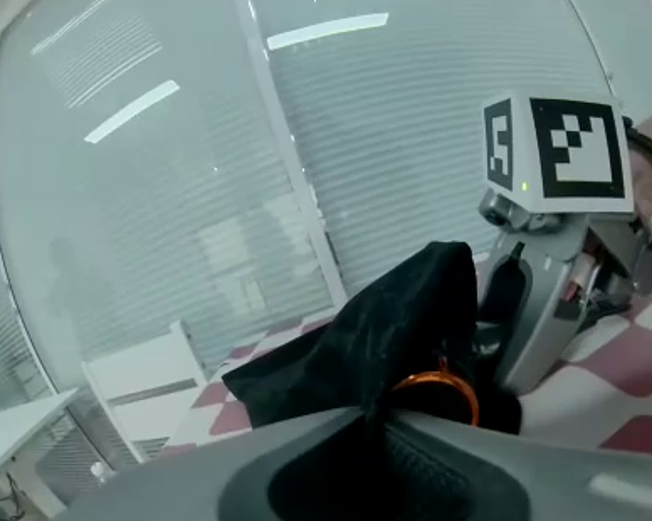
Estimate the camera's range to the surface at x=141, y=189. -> 54.7 cm.
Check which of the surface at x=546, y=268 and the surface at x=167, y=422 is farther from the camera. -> The surface at x=167, y=422.
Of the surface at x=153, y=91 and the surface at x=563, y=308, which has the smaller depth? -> The surface at x=563, y=308.
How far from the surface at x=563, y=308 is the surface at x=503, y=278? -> 6.8 cm.
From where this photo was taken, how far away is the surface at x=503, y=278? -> 17.4 cm.
